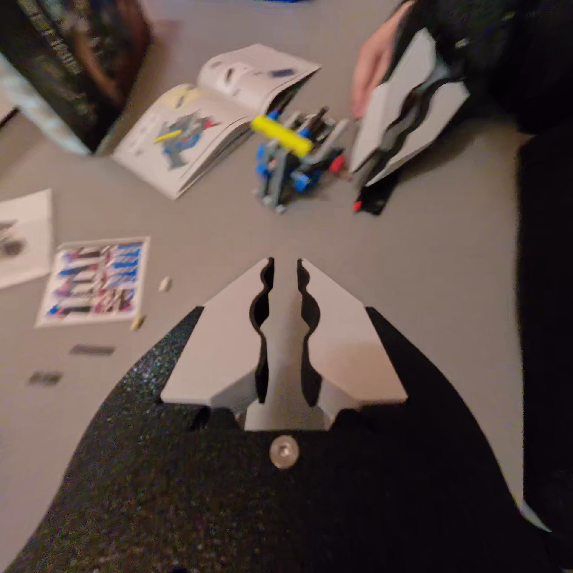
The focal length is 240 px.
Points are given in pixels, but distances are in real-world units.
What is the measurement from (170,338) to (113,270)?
0.595 feet

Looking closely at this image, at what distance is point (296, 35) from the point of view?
34.6cm

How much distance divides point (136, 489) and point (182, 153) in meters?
0.28

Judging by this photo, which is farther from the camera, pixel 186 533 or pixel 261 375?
pixel 261 375

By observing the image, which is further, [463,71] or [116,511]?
[463,71]

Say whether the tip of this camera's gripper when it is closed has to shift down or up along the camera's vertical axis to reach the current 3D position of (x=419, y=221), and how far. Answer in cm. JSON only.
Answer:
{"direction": "up", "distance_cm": 4.7}

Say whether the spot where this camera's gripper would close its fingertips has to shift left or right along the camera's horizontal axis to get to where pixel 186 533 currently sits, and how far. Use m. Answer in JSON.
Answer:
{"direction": "left", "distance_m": 0.017}

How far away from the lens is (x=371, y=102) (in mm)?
196

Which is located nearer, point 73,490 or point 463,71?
point 73,490

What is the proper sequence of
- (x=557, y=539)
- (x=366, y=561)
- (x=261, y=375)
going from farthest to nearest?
(x=557, y=539) > (x=261, y=375) > (x=366, y=561)

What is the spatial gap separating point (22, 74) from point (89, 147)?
0.07 meters

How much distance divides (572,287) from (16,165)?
52.6 centimetres

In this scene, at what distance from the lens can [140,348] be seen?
0.628ft

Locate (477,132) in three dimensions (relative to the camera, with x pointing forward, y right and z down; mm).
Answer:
(264, 209, -168)

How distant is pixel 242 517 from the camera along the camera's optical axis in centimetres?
4.1

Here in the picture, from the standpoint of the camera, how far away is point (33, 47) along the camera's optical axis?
0.658 feet

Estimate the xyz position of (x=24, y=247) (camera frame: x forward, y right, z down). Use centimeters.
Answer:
(22.7, -24.7, -3.7)

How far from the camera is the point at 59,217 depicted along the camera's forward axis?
24.0 cm

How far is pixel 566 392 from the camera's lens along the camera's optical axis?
0.502 feet

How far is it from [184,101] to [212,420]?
1.095 feet

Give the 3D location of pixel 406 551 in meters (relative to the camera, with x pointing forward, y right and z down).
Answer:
(0.038, 0.019, 0.042)

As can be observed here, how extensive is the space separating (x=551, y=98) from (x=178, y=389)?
388 mm

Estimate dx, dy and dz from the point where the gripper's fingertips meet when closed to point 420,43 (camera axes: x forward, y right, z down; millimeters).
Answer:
(26, 99, -167)

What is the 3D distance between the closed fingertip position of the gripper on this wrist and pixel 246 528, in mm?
125

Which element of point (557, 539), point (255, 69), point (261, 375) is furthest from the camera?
point (255, 69)

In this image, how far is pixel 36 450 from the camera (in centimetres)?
16.8

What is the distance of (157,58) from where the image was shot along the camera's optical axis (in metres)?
0.34
